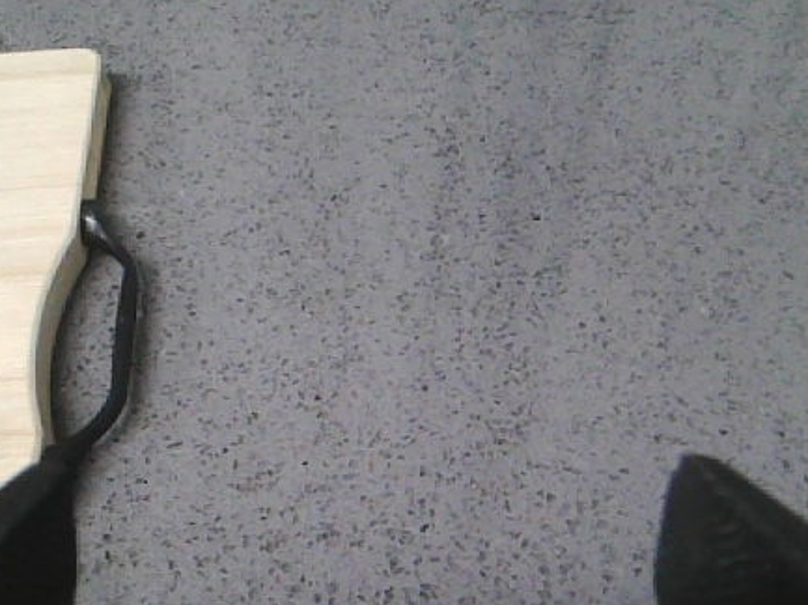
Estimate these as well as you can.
The along-axis distance from the fingertips to the black strap handle works out to 5.5 inches.
To reach the black strap handle, the hand has to go left.
